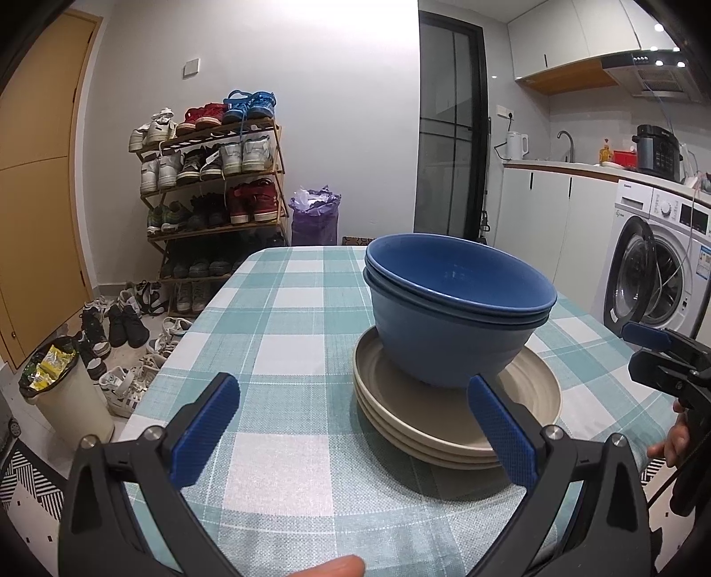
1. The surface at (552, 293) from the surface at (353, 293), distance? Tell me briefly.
~0.319 m
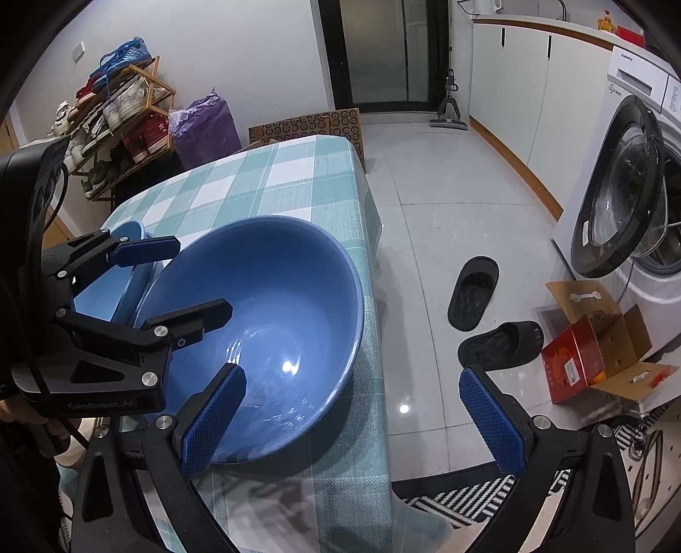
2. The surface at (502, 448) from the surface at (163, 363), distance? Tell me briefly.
~0.138 m
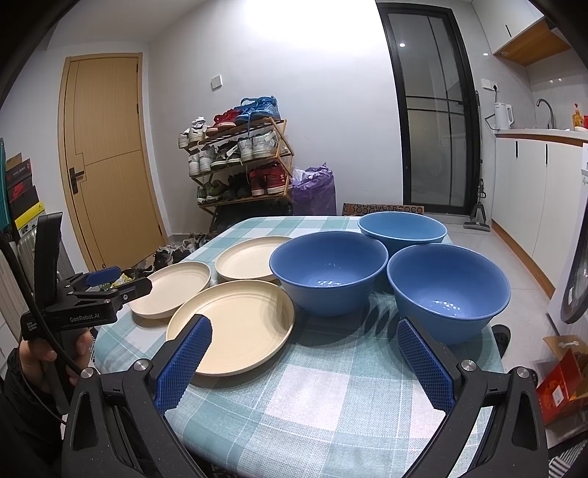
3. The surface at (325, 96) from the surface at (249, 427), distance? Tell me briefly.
~1.409 m
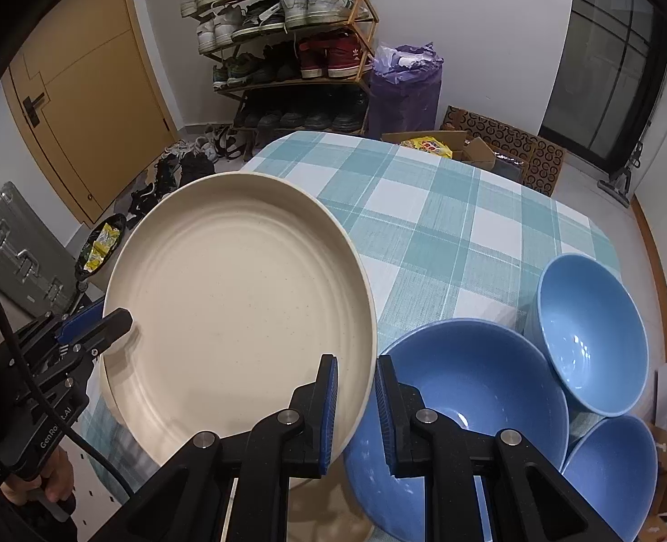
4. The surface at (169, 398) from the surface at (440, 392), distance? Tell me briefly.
~0.214 m
